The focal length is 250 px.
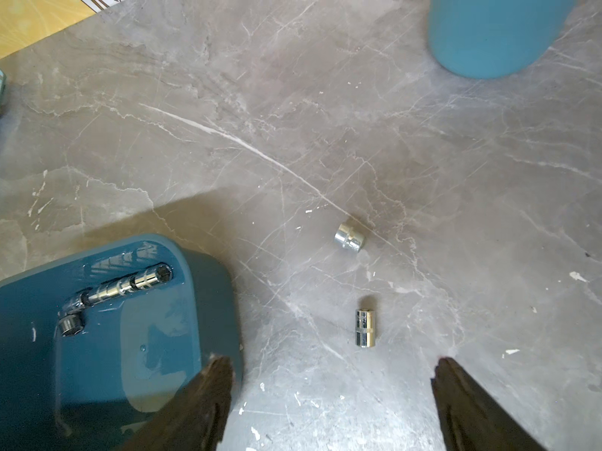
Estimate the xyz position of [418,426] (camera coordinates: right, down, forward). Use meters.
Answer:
(0.089, 0.141, 0.182)

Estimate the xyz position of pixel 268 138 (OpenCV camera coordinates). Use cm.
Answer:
(-3.3, -8.5, 27.0)

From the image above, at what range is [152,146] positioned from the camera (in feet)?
1.059

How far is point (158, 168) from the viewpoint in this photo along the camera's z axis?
31.3 cm

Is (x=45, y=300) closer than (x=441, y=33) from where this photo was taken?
No

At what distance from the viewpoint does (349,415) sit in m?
0.200

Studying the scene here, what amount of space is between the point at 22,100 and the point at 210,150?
14.30 inches

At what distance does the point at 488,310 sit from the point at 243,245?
0.706 feet

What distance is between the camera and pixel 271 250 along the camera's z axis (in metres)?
0.247

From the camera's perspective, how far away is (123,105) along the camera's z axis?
0.353m

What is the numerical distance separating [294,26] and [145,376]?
0.378m

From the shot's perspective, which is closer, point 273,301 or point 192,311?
point 192,311

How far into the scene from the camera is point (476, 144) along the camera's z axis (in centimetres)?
20.1

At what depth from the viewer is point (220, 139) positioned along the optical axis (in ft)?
0.952

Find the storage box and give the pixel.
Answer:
(17, 371)

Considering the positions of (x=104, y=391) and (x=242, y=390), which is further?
(x=104, y=391)

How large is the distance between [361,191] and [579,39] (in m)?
0.210

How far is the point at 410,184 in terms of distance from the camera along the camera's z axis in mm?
214
